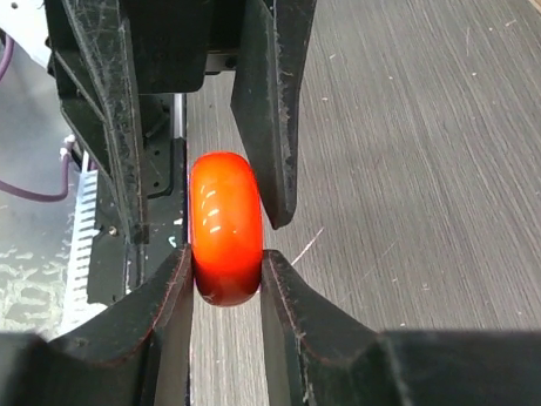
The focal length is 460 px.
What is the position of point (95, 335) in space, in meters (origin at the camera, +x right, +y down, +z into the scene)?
(-0.030, 0.022, 0.076)

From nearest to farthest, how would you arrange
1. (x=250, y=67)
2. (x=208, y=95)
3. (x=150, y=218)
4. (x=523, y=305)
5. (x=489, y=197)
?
(x=250, y=67)
(x=523, y=305)
(x=489, y=197)
(x=150, y=218)
(x=208, y=95)

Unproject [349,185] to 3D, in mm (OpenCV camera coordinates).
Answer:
(69, -15, 415)

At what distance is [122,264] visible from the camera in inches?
17.19

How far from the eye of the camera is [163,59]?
0.599 ft

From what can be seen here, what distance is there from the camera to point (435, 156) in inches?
15.95

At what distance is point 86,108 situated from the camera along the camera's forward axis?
0.578ft

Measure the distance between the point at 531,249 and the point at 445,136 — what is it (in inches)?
4.60

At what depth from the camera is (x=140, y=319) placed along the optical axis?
8.5 cm

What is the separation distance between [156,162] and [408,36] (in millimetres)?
288

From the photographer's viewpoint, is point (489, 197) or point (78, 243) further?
point (78, 243)

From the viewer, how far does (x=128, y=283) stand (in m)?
0.426

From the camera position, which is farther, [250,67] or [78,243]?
[78,243]

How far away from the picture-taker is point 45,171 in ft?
1.748

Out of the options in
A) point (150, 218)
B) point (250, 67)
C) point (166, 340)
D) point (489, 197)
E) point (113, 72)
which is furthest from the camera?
point (150, 218)

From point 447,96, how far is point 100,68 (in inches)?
14.56

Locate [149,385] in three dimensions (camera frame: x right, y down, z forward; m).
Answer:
(-0.019, 0.029, 0.072)

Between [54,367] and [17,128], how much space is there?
0.645m

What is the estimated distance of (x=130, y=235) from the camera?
0.454 ft

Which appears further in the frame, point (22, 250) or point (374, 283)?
point (22, 250)

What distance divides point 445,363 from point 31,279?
1.654 ft

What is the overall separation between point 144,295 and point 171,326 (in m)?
0.011

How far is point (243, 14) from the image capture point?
185mm
